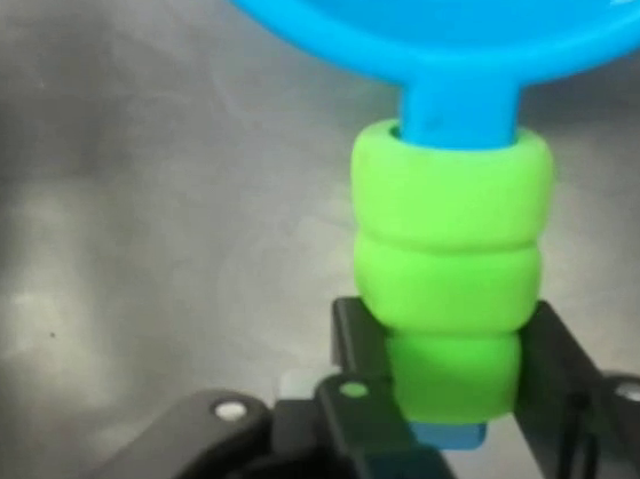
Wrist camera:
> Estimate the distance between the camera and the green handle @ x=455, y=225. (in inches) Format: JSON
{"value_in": 5.8}
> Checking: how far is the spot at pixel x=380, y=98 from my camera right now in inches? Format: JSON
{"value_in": 8.2}
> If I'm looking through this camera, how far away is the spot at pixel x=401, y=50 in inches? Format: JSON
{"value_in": 5.3}
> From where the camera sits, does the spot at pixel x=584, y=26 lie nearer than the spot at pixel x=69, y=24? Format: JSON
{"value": true}
